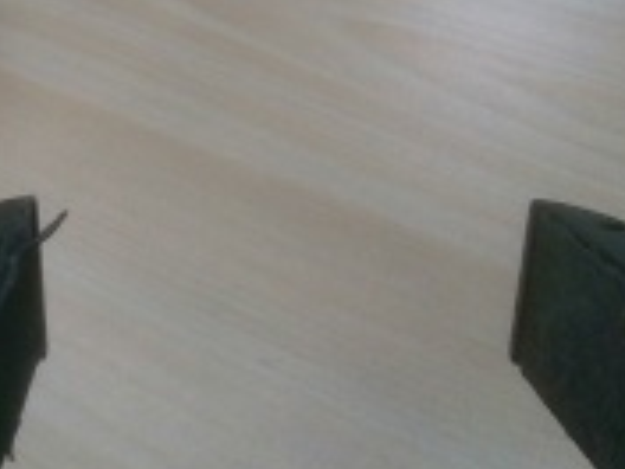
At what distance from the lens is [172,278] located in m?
0.18

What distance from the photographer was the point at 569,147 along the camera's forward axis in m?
0.21

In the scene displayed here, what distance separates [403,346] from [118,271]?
0.217ft

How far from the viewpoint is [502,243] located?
0.19 m

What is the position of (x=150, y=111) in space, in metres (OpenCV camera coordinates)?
(-0.045, -0.034, 0.208)

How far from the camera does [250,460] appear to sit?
153mm

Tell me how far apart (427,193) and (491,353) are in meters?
0.04

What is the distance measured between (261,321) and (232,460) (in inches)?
1.25

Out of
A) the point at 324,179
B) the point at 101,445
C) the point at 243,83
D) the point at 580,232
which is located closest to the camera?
the point at 580,232

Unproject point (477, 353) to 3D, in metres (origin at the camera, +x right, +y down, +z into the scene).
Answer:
(0.034, 0.025, 0.170)

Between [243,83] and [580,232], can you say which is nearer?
[580,232]

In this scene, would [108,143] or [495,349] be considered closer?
[495,349]

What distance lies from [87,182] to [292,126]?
5.7 cm

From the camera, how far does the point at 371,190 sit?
195mm

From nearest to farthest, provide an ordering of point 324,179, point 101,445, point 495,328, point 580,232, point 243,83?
point 580,232 < point 101,445 < point 495,328 < point 324,179 < point 243,83

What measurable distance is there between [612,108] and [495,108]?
0.100ft

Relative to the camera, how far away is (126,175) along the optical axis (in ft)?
0.64

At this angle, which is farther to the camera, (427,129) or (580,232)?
(427,129)

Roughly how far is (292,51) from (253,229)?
0.07 meters

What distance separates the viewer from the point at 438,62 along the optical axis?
8.86 inches

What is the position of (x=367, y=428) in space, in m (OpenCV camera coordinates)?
(0.010, 0.038, 0.159)

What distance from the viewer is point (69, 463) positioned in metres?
0.15

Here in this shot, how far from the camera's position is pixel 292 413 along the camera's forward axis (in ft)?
0.52
